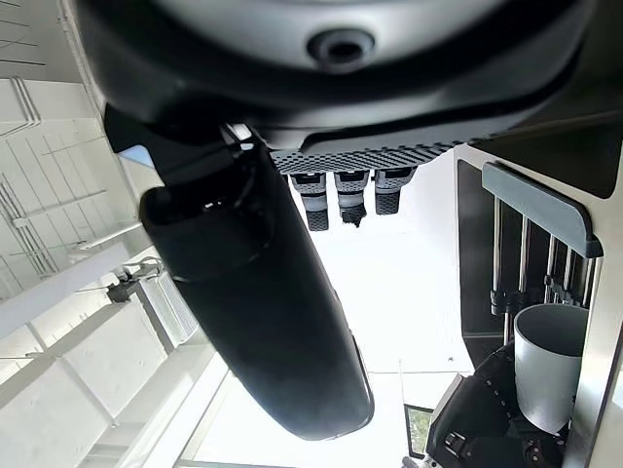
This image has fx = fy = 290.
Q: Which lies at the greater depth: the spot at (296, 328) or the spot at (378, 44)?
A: spot at (296, 328)
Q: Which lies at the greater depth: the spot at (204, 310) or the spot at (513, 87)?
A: spot at (204, 310)
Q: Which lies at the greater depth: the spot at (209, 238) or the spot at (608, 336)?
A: spot at (608, 336)
